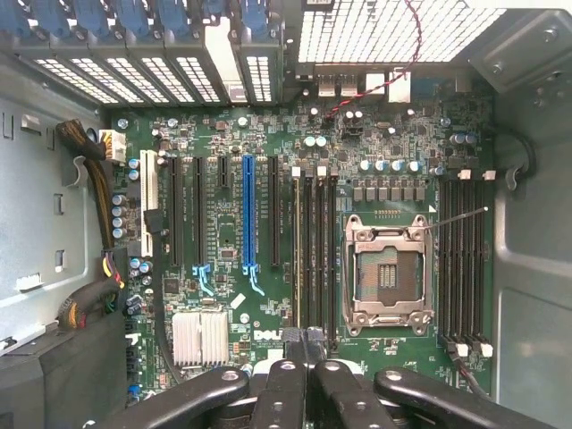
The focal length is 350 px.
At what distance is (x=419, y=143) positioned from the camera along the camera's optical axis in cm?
29.5

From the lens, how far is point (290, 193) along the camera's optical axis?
0.29 m

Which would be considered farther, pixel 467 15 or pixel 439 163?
pixel 439 163

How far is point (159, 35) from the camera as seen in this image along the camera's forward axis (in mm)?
183

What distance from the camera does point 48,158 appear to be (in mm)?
226

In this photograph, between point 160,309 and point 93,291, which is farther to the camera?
point 160,309

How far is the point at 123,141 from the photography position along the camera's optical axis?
0.947ft

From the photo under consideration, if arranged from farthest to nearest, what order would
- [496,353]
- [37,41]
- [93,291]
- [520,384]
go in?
[496,353]
[520,384]
[93,291]
[37,41]

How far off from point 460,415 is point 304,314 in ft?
0.70

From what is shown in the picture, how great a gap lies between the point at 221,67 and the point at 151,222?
129mm

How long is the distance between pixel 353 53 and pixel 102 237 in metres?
0.24

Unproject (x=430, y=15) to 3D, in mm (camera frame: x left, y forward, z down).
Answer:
(-80, 193, -113)

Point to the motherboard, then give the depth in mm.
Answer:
(224,135), 294 mm

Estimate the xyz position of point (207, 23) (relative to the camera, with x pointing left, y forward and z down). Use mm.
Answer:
(41, 184, -103)

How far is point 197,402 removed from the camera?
0.285ft

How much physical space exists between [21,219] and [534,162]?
1.120 feet

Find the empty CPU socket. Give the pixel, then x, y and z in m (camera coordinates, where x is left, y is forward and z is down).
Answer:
(387, 273), at (-0.086, 0.295, 0.045)

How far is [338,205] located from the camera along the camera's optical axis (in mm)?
296

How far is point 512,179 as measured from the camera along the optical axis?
276mm
